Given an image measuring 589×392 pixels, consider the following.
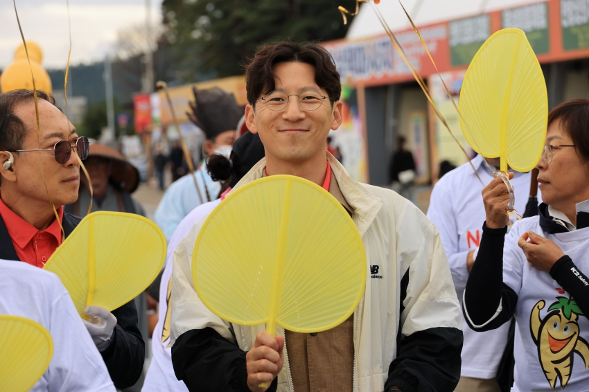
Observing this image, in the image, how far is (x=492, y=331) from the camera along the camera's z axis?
3.11 m

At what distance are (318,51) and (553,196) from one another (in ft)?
3.50

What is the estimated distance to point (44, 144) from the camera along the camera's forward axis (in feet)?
7.33

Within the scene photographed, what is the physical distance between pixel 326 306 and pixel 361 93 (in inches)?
619

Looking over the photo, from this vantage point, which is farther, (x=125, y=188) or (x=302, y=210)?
(x=125, y=188)

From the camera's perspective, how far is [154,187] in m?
30.8

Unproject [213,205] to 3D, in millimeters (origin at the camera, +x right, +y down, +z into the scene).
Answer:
(-309, 36, 2525)

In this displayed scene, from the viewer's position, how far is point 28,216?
2.29 meters

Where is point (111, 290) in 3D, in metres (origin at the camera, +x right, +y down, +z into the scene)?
(-0.54, 0.28, 1.94)

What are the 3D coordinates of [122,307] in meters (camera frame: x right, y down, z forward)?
(-0.61, 0.39, 2.35)

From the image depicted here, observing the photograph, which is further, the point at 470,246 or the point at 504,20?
the point at 504,20

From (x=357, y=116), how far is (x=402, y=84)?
4.64 ft

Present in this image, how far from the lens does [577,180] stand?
2.46 meters

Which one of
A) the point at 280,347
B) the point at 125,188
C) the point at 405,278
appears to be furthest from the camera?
the point at 125,188

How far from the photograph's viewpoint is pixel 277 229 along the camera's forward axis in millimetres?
1708

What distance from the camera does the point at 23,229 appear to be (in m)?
2.25

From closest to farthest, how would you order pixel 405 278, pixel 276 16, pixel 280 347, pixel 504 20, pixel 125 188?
pixel 280 347 → pixel 405 278 → pixel 125 188 → pixel 504 20 → pixel 276 16

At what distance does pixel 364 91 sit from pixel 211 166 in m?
14.5

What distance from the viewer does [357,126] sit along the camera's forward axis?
685 inches

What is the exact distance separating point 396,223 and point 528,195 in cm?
168

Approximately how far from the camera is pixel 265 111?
207 centimetres

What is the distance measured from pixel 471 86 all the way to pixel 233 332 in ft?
3.99

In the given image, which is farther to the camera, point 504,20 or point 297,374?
point 504,20
